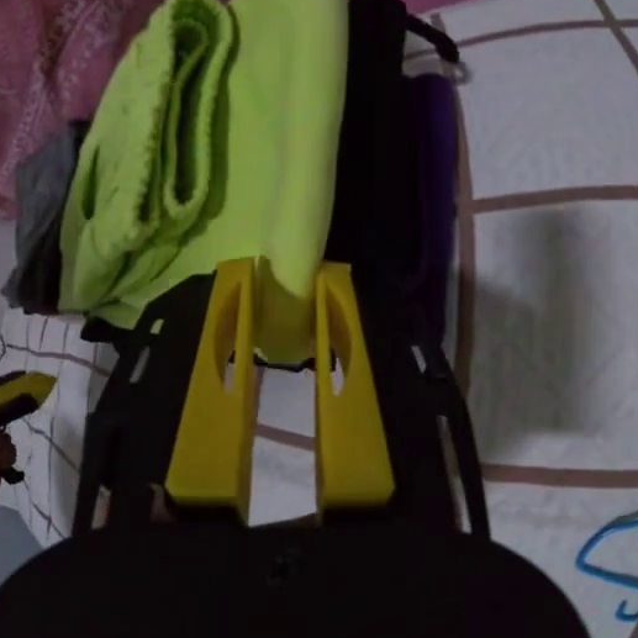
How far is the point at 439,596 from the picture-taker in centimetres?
4.2

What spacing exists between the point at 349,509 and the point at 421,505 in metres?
0.01

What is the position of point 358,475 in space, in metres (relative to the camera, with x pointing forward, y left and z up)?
(0.064, -0.008, -0.030)

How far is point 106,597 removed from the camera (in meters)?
0.04

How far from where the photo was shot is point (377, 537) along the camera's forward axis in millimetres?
50

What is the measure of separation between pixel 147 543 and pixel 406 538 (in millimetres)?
42

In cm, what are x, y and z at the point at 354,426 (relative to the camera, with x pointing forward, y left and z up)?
(7.2, -0.8, -2.3)

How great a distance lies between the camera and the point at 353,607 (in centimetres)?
4.1

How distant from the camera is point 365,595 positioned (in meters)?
0.04

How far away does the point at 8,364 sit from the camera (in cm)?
68.8

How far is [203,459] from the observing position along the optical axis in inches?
2.42

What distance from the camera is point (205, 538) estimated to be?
1.87 inches

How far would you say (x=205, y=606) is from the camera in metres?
0.04

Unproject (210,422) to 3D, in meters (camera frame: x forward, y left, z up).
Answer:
(0.068, 0.022, -0.022)

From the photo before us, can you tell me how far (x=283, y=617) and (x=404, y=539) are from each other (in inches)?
0.89
